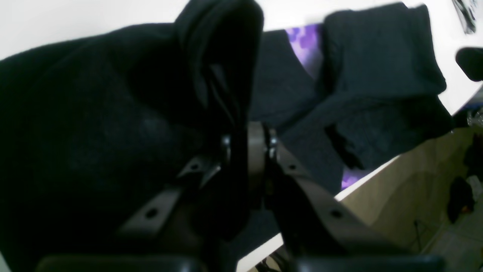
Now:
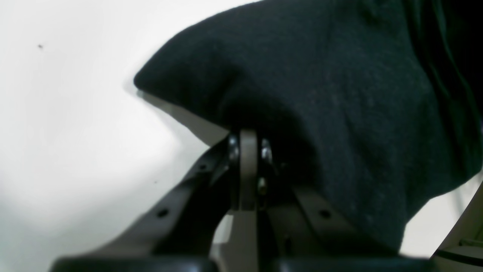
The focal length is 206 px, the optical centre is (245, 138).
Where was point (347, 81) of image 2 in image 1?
[278, 76]
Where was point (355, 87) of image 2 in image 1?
[283, 81]
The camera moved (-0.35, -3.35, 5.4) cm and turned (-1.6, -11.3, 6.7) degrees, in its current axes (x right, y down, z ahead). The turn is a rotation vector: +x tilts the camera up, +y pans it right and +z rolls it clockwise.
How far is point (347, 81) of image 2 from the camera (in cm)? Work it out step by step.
Same point in image 1: (278, 76)
Lens distortion: small
Without the rotation = (278, 76) rotated by (1.6, 11.3, -6.7) degrees = (314, 60)
Disparity in x = 314 - 347 = -33 px
Pixels from centre = 314 - 245 = 69 px
Depth = (focal length × move right - pixels from centre × move ahead) / disparity = (206 × (-0.35) - 69 × 5.4) / (-33) = (-72.1 - 372.6) / (-33) = -444.7 / (-33) = 13.5 cm
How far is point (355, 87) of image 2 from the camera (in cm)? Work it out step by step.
Same point in image 1: (283, 81)
Lens distortion: small
Without the rotation = (283, 81) rotated by (1.6, 11.3, -6.7) degrees = (320, 65)
Disparity in x = 320 - 355 = -35 px
Pixels from centre = 320 - 245 = 75 px
Depth = (focal length × move right - pixels from centre × move ahead) / disparity = (206 × (-0.35) - 75 × 5.4) / (-35) = (-72.1 - 405) / (-35) = -477.1 / (-35) = 13.6 cm
